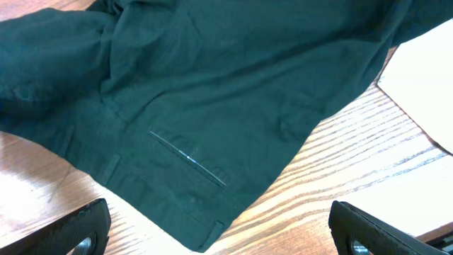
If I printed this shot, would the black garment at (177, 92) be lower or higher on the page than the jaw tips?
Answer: higher
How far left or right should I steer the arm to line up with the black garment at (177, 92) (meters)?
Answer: left 0.066
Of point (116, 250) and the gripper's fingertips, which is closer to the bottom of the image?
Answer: point (116, 250)
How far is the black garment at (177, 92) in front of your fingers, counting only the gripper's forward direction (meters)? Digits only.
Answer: 0.236
